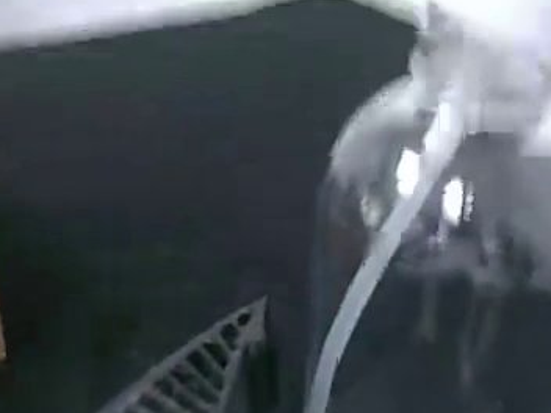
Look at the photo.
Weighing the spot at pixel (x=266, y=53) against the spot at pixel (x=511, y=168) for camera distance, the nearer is the spot at pixel (x=511, y=168).
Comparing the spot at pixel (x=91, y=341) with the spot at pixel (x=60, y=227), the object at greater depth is the spot at pixel (x=60, y=227).
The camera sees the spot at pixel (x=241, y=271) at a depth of 22 centimeters.
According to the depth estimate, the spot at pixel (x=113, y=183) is 27 centimeters from the camera.
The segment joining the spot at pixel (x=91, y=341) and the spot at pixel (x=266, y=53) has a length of 23 centimeters.
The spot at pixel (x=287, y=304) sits 20 centimeters from the camera.
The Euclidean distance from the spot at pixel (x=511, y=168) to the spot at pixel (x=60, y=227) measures 19 centimeters.
